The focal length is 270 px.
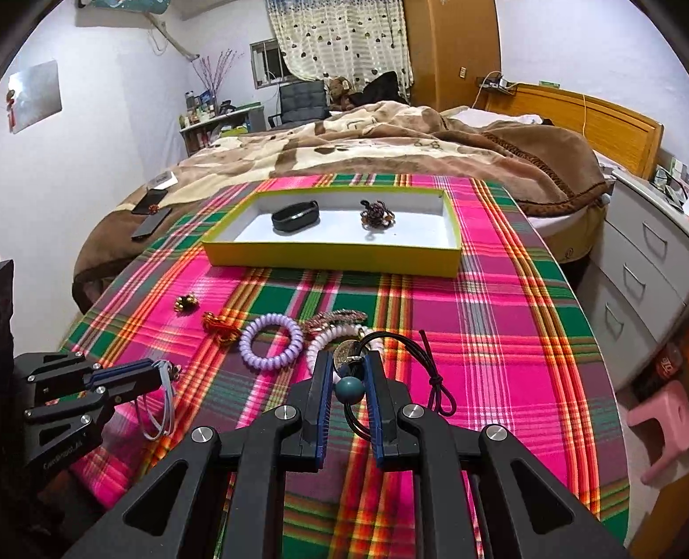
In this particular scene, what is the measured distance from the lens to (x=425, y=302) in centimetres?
22.7

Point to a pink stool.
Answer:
[679,416]

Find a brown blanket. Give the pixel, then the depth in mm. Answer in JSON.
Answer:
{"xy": [392, 141], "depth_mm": 978}

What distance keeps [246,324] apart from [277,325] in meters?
0.03

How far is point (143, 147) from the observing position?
150.1 cm

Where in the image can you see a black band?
(296, 217)

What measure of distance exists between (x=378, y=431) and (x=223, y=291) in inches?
9.37

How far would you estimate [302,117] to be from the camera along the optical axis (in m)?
2.20

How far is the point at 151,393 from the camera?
170 mm

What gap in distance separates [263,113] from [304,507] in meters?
2.92

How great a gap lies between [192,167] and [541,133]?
132.8 cm

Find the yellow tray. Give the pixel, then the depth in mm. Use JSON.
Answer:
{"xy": [330, 256], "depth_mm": 260}

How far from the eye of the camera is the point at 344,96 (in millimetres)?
2122

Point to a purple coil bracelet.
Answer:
(271, 342)

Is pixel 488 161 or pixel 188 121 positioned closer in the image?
pixel 488 161

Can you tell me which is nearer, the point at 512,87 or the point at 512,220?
the point at 512,220

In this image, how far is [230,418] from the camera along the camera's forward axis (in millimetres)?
156

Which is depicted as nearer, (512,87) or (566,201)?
(566,201)

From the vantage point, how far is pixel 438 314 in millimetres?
215

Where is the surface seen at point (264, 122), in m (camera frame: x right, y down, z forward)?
(-0.780, -1.554, 2.273)

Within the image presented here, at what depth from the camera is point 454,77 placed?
4.839 feet

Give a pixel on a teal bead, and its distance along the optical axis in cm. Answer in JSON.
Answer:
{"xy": [351, 389], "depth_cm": 10.8}

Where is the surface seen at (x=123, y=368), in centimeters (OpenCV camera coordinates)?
(-14.9, 5.8, 13.0)
